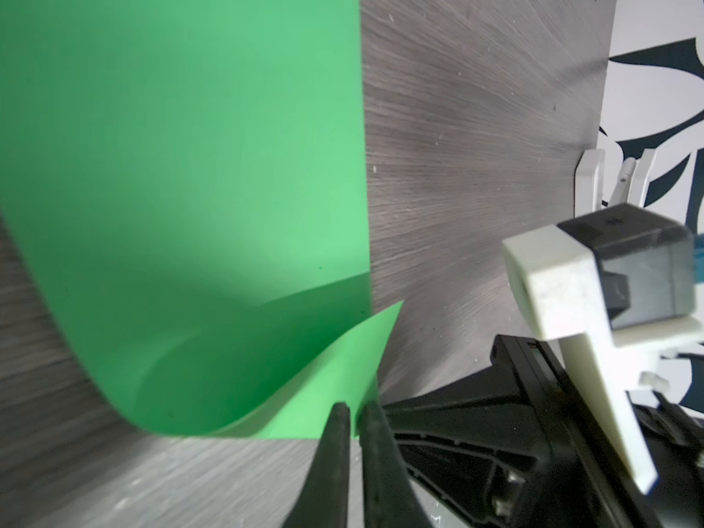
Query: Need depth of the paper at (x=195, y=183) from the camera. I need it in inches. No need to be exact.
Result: Maybe 3 in.
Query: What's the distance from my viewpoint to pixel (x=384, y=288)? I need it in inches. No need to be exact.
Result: The depth is 6 in.
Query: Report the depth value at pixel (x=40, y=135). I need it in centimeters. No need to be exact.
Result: Roughly 6 cm from the viewpoint.
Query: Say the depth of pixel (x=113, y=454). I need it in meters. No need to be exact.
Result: Its depth is about 0.08 m.
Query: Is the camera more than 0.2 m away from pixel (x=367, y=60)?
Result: no
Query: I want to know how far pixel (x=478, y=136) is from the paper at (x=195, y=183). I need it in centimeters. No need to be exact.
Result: Looks like 19 cm.
